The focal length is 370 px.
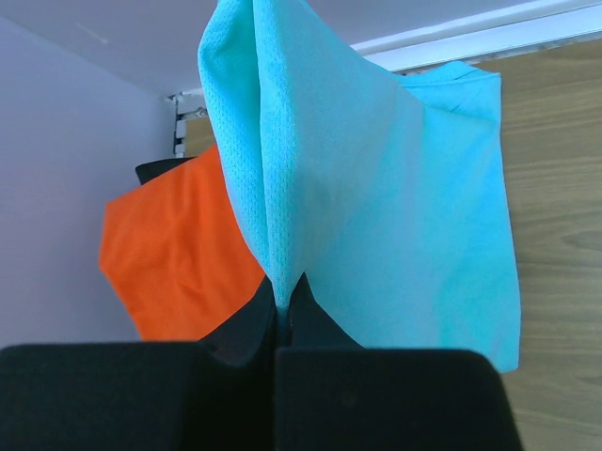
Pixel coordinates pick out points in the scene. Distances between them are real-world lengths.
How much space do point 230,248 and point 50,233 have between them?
180 mm

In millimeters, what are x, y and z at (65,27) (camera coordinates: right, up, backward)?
(-205, 174, -313)

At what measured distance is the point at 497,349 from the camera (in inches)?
10.09

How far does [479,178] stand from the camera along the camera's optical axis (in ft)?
0.876

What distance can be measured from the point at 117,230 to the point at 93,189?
77 millimetres

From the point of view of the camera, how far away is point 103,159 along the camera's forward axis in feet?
1.242

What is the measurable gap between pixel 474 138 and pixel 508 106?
3.7 cm

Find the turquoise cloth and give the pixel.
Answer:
[376,188]

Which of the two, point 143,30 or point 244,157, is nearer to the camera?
point 244,157

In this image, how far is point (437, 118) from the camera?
0.879 feet

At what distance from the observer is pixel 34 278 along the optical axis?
0.315m

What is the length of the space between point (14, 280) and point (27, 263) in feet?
0.054

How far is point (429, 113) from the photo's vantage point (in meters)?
0.268

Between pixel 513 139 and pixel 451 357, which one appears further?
pixel 513 139

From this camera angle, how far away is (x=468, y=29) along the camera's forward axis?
289mm

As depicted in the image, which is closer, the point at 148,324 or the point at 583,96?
the point at 583,96

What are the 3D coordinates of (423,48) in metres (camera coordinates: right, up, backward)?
(0.100, 0.151, -0.304)

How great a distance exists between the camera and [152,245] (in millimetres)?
307
